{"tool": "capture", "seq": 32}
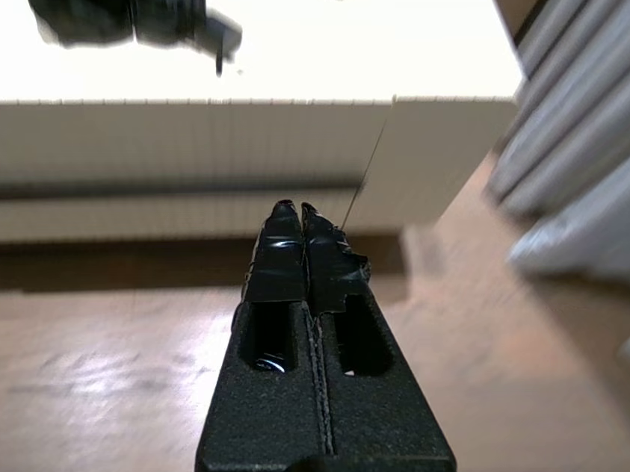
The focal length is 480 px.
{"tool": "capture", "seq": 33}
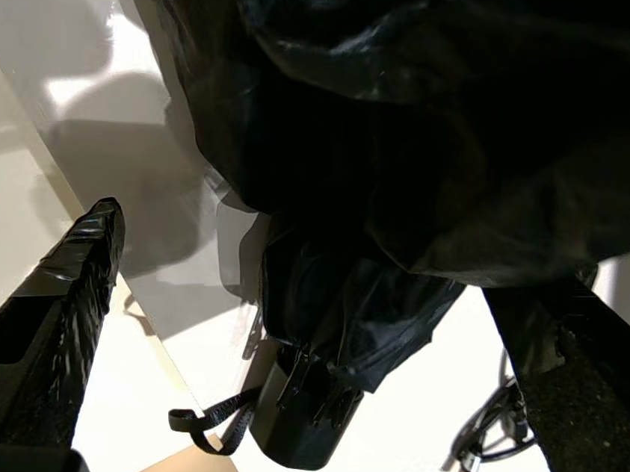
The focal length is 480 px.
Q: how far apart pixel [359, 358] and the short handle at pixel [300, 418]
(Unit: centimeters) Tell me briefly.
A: Just about 4.5 cm.
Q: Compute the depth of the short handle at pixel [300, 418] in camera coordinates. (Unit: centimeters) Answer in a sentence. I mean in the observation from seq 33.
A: The camera is 18.2 cm from the short handle at pixel [300, 418].
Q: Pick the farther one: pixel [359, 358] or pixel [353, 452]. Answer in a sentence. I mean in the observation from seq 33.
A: Pixel [353, 452] is the farther one.
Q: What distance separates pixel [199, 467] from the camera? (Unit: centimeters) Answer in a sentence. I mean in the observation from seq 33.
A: The camera is 37.7 cm from pixel [199, 467].
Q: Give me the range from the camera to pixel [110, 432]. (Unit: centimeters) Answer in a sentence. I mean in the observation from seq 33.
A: I'd say 35.1 cm.
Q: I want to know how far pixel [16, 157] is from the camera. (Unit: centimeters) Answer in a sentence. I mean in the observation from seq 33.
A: It's about 24.1 cm away.
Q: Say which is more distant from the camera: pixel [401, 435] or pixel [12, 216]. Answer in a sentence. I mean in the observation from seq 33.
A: Pixel [401, 435] is the farther one.
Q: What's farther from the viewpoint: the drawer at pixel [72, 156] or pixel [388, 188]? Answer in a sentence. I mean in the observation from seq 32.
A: The farther one is pixel [388, 188].
